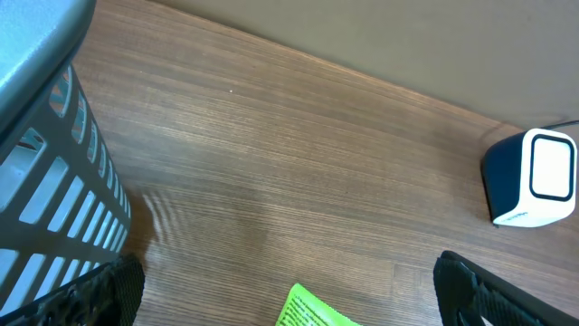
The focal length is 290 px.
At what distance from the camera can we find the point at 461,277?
8.1 cm

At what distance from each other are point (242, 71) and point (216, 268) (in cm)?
26.3

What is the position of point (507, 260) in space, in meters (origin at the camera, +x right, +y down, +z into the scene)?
(0.300, 0.133, 0.401)

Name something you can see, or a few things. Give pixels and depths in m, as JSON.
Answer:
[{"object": "scanner", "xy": [535, 177], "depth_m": 0.372}, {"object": "basket", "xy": [62, 181], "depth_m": 0.133}]

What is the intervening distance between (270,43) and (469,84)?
0.314 meters

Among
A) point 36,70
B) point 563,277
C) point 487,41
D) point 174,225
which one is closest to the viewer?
point 36,70

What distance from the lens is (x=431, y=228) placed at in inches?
15.43

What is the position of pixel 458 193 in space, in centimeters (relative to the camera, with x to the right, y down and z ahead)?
(24.3, 4.2, 42.3)

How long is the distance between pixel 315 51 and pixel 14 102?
1.393ft

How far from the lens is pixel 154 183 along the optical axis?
1.085ft

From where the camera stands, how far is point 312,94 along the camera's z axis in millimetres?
429

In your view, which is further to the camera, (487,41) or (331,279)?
(487,41)

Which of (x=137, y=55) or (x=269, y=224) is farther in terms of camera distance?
(x=137, y=55)

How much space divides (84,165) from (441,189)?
0.420m

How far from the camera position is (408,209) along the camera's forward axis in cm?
39.5

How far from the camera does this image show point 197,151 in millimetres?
356

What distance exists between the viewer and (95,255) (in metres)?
0.201

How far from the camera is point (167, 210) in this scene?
0.323m
